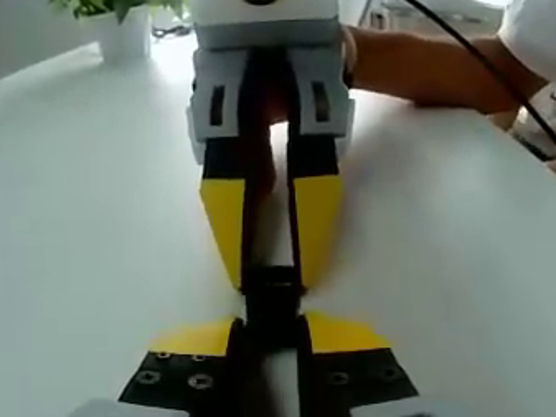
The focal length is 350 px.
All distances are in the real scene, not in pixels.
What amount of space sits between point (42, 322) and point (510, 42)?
0.42m

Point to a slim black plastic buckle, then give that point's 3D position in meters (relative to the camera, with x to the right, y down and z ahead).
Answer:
[273, 299], at (-0.002, 0.038, 0.143)

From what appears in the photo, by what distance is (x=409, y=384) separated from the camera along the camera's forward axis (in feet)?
0.24

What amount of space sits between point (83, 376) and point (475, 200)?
23.4 centimetres

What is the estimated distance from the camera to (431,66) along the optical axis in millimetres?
297

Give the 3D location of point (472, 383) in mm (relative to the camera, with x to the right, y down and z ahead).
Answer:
(74, 69, 106)

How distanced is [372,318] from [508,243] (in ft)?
0.32

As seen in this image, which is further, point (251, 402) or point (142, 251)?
point (142, 251)

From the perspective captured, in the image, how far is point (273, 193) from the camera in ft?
0.72

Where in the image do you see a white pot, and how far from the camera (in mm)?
[121,35], 679 mm

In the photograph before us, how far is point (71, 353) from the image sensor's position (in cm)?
12.2

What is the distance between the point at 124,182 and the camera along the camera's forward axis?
9.43 inches

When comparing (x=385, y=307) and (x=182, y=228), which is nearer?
(x=385, y=307)

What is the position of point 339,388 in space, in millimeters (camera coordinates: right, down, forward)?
(14, 42, 73)

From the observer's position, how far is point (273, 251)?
0.584 feet

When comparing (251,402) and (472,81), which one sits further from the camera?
(472,81)

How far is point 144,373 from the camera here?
7.9cm

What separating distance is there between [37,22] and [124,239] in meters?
2.51

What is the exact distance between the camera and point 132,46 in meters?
0.71
